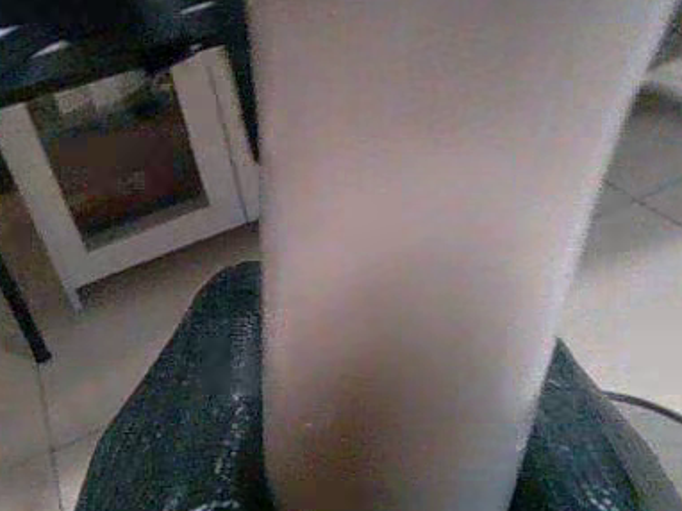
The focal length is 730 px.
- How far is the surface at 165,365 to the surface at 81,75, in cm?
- 34.2 centimetres.
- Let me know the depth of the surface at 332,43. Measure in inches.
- 2.1 inches.
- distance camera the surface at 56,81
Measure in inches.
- 14.5 inches.
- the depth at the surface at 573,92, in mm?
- 53 millimetres.
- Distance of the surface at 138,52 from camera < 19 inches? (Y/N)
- Y.
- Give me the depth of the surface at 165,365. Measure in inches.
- 2.7 inches.
